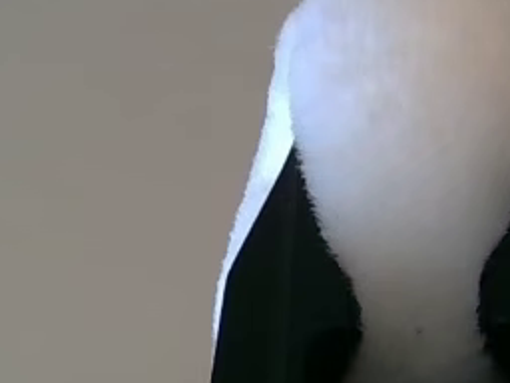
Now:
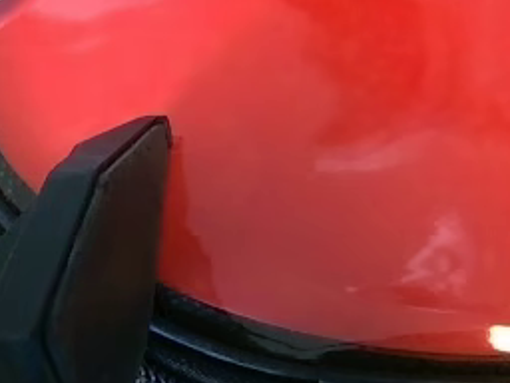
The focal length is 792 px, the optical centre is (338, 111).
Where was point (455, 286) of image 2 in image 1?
out of view
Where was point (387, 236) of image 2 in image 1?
out of view
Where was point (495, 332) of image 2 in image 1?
out of view
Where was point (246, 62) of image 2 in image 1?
out of view
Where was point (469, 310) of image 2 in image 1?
out of view
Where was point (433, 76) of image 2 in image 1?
out of view
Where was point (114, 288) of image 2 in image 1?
on the gripper
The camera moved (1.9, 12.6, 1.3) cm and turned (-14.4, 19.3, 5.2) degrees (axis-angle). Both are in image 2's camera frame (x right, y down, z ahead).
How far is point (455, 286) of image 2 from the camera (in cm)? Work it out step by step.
Same point in image 1: out of view, so can't triangulate
Depth by eye ≈ 11.3 cm
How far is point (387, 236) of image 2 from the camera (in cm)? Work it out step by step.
Same point in image 1: out of view, so can't triangulate
Depth by eye ≈ 11.7 cm
